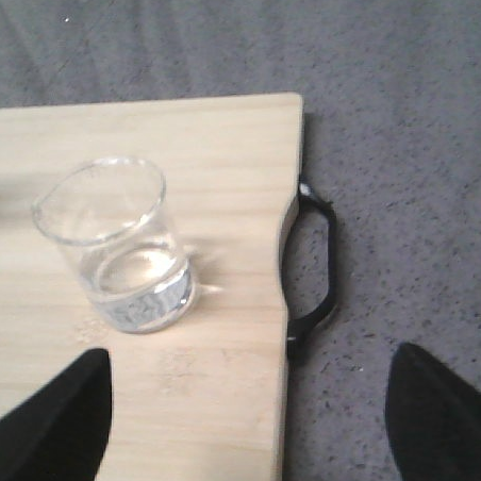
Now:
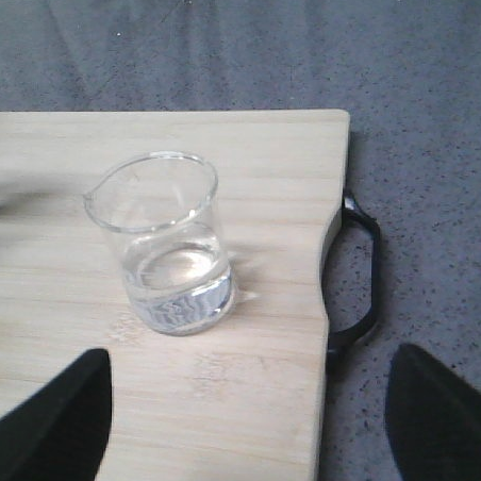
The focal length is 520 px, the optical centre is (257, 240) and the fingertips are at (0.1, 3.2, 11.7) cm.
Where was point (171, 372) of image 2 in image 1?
[137, 371]
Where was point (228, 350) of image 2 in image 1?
[191, 345]
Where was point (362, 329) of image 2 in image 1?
[321, 313]
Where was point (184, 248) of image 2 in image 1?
[141, 248]
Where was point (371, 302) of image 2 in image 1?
[329, 286]
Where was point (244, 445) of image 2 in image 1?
[210, 436]
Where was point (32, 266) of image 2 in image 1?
out of view
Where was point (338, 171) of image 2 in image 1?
[293, 158]
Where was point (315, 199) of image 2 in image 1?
[271, 188]
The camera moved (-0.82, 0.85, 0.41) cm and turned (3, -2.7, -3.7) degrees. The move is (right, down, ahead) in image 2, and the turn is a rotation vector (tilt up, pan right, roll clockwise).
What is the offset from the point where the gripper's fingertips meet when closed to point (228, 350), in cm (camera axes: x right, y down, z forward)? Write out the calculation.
Match in image 1: (191, 345)
Lens distortion: small
Without the rotation = (191, 345) rotated by (-3, 2.7, 3.7) degrees = (208, 369)
Shift in x = 208 − 228 = -20 px
Pixels from centre = 208 − 257 = -49 px
Depth = (focal length × move right − pixels from centre × move ahead) ÷ shift = (520 × (-0.82) − (-49) × 0.41) ÷ (-20) = (-426.4 − (-20.09)) ÷ (-20) = -406.31 ÷ (-20) = 20.3 cm
Right of the camera = (x − centre x) × depth ÷ focal length = (228 − 257) × 20.3 ÷ 520 = -1.1 cm
Down from the camera = (y − centre y) × depth ÷ focal length = (350 − 240) × 20.3 ÷ 520 = 4.3 cm
From the fingertips = (right, down, depth) − fingertips = (-1.1, 4.3, 20.3) − (0.1, 3.2, 11.7) = (-1.2, 1.1, 8.6) cm
Would closing now pinch that exact spot? no
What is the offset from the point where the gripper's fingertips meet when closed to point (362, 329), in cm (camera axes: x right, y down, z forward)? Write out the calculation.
Match in image 1: (321, 313)
Lens distortion: small
Without the rotation = (321, 313) rotated by (-3, 2.7, 3.7) degrees = (341, 346)
Shift in x = 341 − 362 = -21 px
Pixels from centre = 341 − 257 = 84 px
Depth = (focal length × move right − pixels from centre × move ahead) ÷ shift = (520 × (-0.82) − 84 × 0.41) ÷ (-21) = (-426.4 − 34.44) ÷ (-21) = -460.84 ÷ (-21) = 21.9 cm
Right of the camera = (x − centre x) × depth ÷ focal length = (362 − 257) × 21.9 ÷ 520 = 4.4 cm
Down from the camera = (y − centre y) × depth ÷ focal length = (329 − 240) × 21.9 ÷ 520 = 3.7 cm
From the fingertips = (right, down, depth) − fingertips = (4.4, 3.7, 21.9) − (0.1, 3.2, 11.7) = (4.3, 0.5, 10.2) cm
Would closing now pinch that exact spot? no
